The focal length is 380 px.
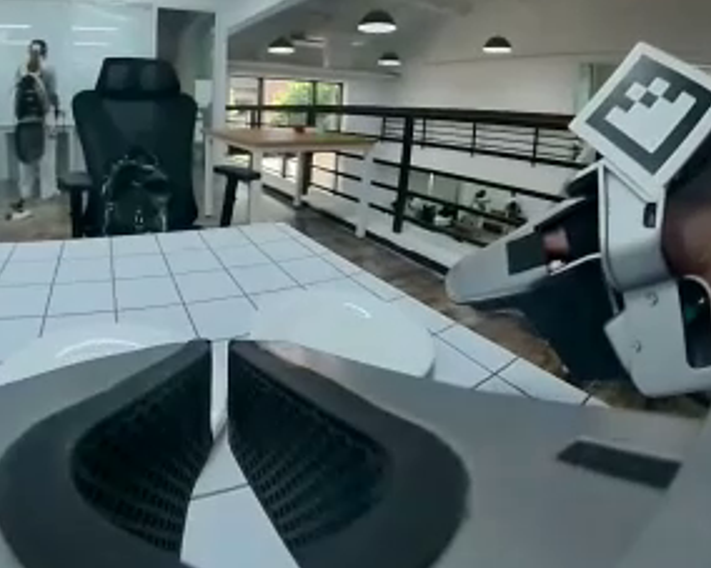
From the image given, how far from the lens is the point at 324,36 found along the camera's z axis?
5.08 meters

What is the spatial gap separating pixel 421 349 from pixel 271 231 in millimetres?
341

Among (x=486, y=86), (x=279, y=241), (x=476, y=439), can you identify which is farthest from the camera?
(x=486, y=86)

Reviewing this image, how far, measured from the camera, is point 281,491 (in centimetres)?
9.6

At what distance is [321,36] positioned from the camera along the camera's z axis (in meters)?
5.06

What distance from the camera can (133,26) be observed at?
3.37 metres

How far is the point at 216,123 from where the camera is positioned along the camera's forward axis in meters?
4.62

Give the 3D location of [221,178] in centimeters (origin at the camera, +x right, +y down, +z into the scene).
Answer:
(-161.2, -125.6, 435.2)

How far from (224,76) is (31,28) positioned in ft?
8.81

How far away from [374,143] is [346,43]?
3.82 metres

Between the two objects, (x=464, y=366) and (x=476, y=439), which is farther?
(x=464, y=366)

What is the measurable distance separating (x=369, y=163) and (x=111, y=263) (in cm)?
249.1

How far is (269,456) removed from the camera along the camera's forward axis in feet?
0.33

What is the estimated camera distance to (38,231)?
2099mm

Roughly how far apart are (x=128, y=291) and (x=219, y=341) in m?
0.13

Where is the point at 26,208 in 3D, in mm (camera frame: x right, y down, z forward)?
(-2784, -469, 2420)

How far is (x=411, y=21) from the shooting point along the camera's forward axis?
4992 mm

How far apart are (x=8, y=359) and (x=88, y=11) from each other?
5.09 metres

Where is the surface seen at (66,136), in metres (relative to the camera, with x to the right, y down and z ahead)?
(-3.068, -1.453, 3.043)

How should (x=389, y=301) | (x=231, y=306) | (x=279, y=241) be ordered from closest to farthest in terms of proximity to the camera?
(x=231, y=306) < (x=389, y=301) < (x=279, y=241)

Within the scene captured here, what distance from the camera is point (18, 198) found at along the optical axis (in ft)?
8.54

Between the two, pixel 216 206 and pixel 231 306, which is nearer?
pixel 231 306

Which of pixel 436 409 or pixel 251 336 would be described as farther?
pixel 251 336
